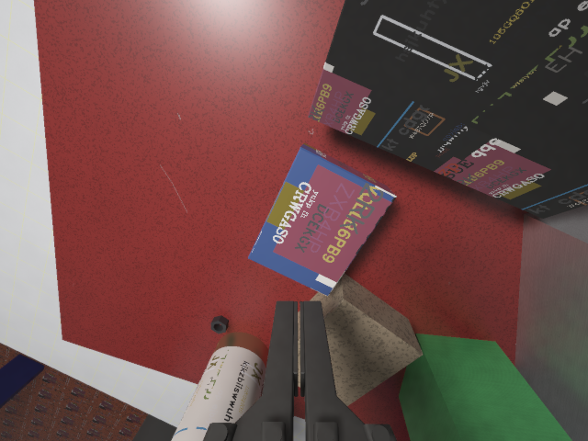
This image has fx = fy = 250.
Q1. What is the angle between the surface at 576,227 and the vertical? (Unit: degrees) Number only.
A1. 0

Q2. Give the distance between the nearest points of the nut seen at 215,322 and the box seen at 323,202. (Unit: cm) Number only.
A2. 8.1

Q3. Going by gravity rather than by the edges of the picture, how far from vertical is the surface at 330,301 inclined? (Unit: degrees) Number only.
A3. 0

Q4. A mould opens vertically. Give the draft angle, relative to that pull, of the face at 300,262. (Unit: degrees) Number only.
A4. 90

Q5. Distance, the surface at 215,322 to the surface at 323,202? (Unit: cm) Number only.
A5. 14.4

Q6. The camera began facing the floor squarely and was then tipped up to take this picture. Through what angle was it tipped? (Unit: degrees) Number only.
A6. 23

